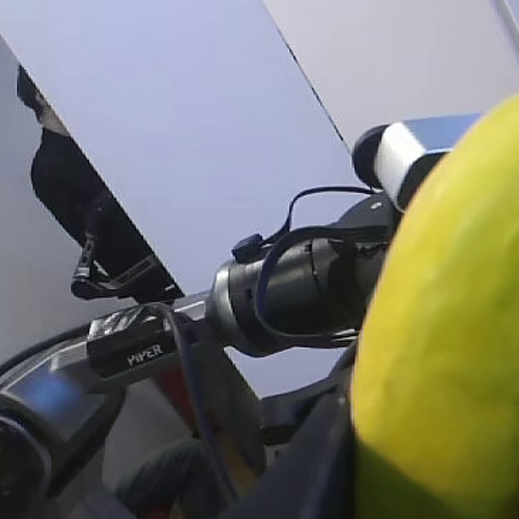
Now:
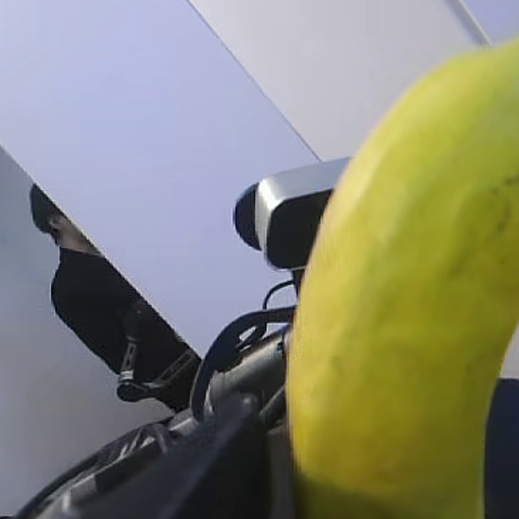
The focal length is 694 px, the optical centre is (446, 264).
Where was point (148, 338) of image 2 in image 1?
[110, 237]
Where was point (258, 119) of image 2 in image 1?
[257, 34]
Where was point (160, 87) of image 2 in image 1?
out of view
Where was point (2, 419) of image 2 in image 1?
out of view
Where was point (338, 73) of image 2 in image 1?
[346, 0]
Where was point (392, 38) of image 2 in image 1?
out of view
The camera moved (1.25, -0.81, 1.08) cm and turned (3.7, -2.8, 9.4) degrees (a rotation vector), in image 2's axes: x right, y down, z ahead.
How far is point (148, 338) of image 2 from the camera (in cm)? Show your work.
Match in image 1: (110, 237)
Lens distortion: small
With the camera's turn undone = (110, 237) rotated by (-3.7, 2.8, -9.4) degrees = (154, 333)
Disparity in x = 154 - 148 = 6 px, too small to triangulate
Depth by eye ≈ 177.1 cm
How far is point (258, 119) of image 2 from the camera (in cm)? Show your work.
Match in image 1: (257, 34)
Lens distortion: small
With the camera's turn undone = (257, 34) rotated by (-3.7, 2.8, -9.4) degrees = (266, 115)
Disparity in x = 266 - 258 = 8 px, too small to triangulate
Depth by eye ≈ 128.6 cm
